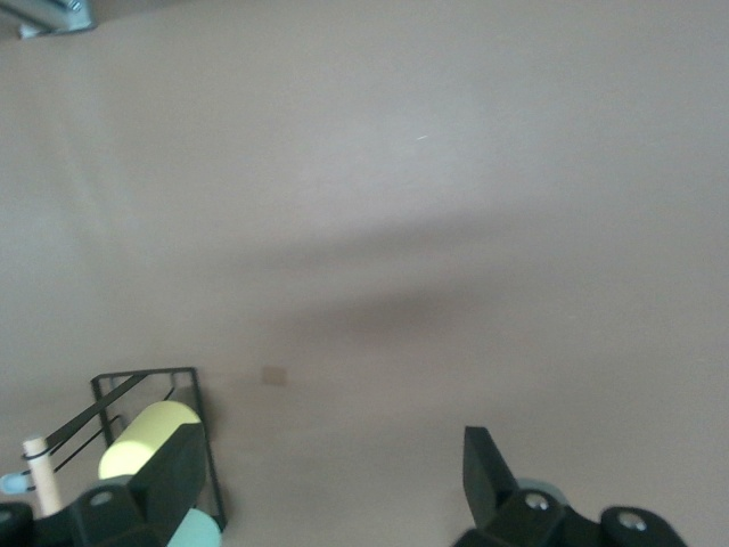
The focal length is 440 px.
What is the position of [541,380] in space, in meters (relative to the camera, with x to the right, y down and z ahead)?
(0.203, 0.122, 0.512)

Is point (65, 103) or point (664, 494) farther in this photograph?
point (664, 494)

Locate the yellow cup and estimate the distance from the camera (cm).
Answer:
(149, 438), 42.4 cm

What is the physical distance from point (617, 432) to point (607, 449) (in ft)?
0.08

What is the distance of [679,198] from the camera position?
46.5cm

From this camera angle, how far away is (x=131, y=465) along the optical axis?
409 millimetres

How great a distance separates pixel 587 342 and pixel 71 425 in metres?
0.55

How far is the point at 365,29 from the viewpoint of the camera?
17.85 inches

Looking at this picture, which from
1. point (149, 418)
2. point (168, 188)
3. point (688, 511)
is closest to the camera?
point (149, 418)

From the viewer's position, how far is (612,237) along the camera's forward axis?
47.7 centimetres

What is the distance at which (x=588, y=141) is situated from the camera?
460 millimetres

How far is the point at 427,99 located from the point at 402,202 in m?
0.11

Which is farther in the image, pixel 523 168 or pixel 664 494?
pixel 664 494

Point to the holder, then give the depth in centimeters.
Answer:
(142, 377), 53.1 centimeters

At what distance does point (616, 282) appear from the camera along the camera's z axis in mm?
485

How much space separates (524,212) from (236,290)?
337mm

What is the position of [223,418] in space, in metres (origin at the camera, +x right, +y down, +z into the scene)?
(-0.179, 0.179, 0.548)

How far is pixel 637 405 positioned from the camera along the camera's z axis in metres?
0.51

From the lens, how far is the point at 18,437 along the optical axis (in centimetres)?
57.0
